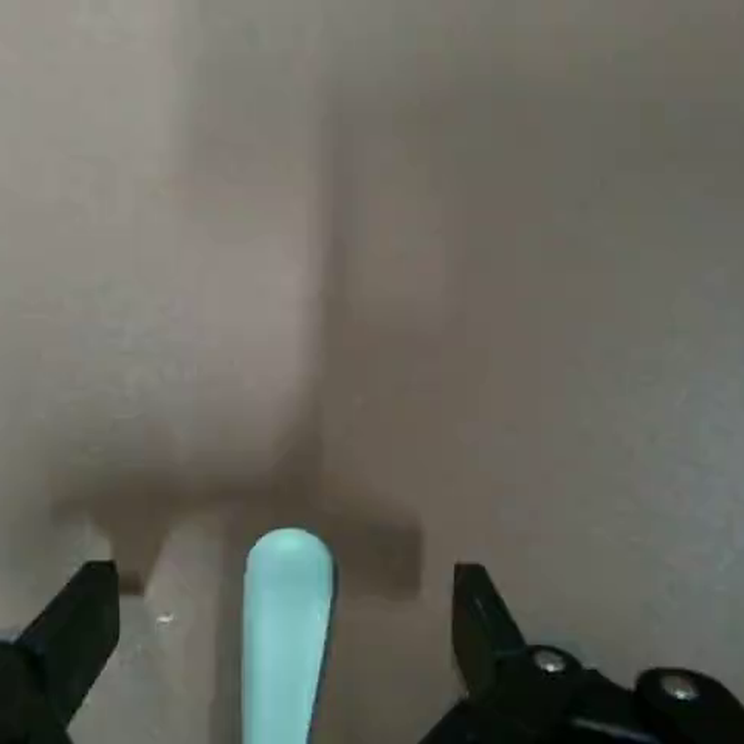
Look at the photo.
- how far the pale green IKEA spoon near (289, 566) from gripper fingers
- The Euclidean distance from the gripper fingertips to the pale green IKEA spoon near (289, 566) is 0.007 metres.
